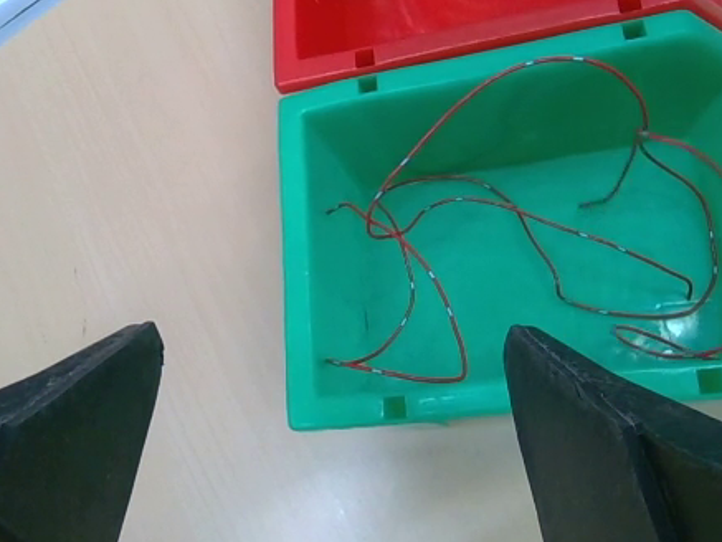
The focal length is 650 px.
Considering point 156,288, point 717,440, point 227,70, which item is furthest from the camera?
point 227,70

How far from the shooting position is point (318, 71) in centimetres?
23.1

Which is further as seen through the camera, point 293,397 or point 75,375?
point 293,397

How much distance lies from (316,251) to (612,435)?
14.6 cm

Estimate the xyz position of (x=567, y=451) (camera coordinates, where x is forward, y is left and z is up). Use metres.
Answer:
(0.109, -0.035, -0.030)

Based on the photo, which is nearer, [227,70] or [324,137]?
[324,137]

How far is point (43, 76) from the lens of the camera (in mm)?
373

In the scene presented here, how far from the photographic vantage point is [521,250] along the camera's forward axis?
0.28 meters

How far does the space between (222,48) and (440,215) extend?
0.16 metres

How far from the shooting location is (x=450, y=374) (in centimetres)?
27.0

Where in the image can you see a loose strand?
(549, 233)

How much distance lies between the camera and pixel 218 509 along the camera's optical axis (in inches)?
11.17

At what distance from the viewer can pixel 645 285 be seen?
0.26m

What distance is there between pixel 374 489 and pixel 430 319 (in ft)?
0.24

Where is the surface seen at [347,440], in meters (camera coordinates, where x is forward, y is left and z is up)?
(0.277, 0.006, -0.072)

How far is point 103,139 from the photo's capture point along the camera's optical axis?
1.150 feet

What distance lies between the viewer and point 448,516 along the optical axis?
0.26 meters

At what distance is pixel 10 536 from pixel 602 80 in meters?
0.21
